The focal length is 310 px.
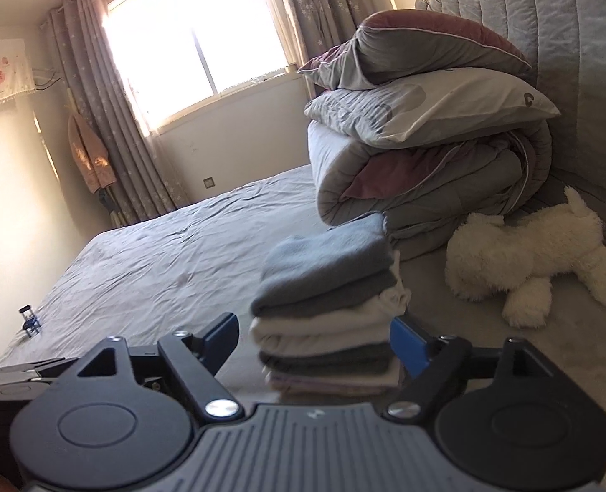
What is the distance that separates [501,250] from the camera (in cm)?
37.1

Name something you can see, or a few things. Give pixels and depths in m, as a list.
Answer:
- white plush toy [531, 260]: 0.355 m

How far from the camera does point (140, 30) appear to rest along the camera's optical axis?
1827mm

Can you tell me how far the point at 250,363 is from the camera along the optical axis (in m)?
0.486

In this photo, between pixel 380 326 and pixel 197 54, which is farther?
pixel 197 54

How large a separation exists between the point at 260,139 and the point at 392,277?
2.194 m

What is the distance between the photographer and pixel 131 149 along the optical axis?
213.2cm

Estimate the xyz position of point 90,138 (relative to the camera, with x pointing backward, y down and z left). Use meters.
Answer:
(-1.966, -0.862, 1.735)

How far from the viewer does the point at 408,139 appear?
0.384 metres

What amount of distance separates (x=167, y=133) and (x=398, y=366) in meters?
2.488

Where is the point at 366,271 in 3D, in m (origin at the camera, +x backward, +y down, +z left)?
(-0.293, 0.025, -0.061)

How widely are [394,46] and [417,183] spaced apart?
0.807ft

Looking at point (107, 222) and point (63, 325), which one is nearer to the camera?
point (63, 325)

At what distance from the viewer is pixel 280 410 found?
0.186ft

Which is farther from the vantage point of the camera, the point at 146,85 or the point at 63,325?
the point at 146,85

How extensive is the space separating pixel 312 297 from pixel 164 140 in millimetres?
2430

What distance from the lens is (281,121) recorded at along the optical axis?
2206 millimetres

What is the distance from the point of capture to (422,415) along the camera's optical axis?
0.053 meters
